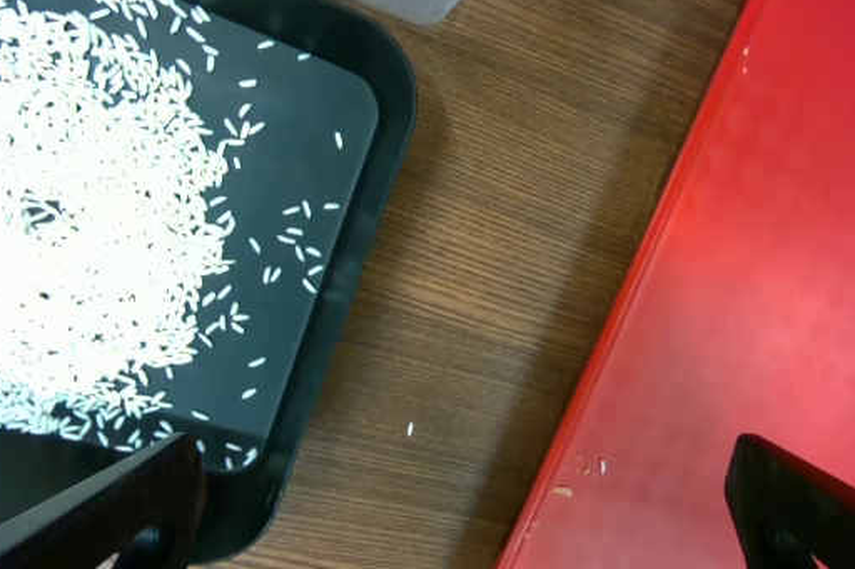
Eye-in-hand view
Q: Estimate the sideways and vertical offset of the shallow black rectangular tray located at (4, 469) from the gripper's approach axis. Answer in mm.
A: Move 162 millimetres left and 72 millimetres down.
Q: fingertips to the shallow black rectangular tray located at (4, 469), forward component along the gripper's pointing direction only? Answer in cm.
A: Still 6.6 centimetres.
